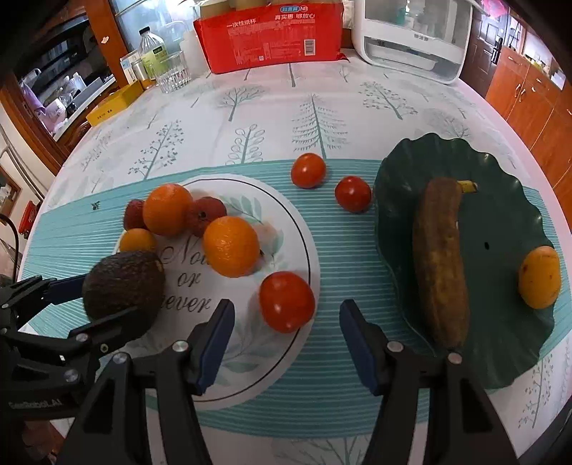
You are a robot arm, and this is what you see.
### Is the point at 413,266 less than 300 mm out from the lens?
yes

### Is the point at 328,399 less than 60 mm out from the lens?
no

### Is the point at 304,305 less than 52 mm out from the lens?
no

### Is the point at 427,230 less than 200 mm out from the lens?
yes

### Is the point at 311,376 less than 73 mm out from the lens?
no

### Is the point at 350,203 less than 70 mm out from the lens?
no

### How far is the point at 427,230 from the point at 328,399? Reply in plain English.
124 mm

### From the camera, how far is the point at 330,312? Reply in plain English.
Somewhere near 137 mm.

